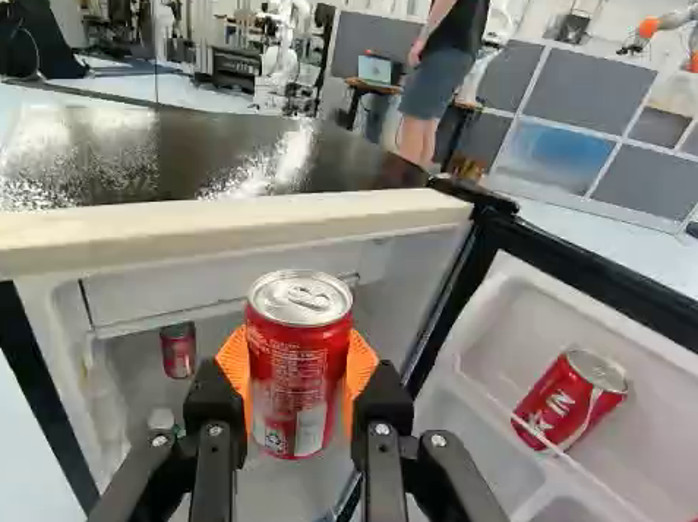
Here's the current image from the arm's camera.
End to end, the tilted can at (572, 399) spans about 107 mm.
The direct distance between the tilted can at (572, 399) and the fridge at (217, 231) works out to 337 mm.
